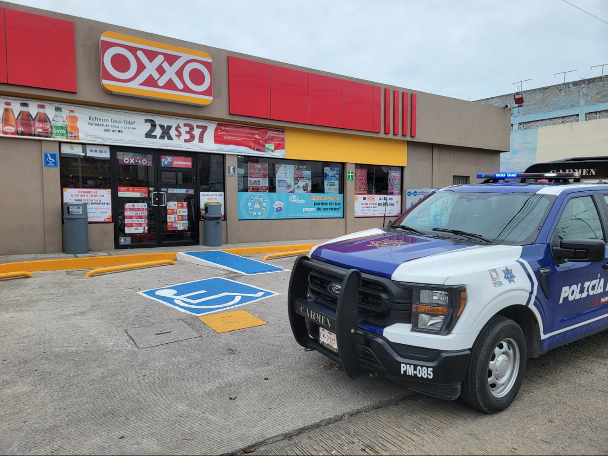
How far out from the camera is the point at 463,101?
58.6 ft

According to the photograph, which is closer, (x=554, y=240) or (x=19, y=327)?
(x=554, y=240)

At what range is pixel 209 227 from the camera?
11.9m

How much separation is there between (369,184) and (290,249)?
5.24 m

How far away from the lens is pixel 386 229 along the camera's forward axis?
15.0ft

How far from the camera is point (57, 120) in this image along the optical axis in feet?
33.3

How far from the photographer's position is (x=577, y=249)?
3.39 m

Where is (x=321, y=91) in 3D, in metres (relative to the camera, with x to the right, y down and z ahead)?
(0.58, -4.53, 13.72)

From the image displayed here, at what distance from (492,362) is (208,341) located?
3.05 m

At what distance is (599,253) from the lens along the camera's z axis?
325cm

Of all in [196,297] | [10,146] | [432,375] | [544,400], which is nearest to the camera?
[432,375]

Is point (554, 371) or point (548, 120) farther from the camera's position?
point (548, 120)

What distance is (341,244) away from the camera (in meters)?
3.92

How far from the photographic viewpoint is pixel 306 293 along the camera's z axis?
394cm

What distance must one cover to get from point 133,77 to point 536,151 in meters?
33.5

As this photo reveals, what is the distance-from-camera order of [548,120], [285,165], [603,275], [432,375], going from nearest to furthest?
[432,375] < [603,275] < [285,165] < [548,120]

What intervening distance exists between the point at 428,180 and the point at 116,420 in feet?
53.2

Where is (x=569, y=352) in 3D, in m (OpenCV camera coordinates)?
(2.91, 1.36, 4.52)

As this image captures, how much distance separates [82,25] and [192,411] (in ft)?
33.6

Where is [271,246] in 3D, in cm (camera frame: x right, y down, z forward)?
(-95, 54, 1223)

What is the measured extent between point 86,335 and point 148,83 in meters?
7.75

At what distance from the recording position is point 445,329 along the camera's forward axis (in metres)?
2.90

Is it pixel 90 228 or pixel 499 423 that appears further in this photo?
pixel 90 228
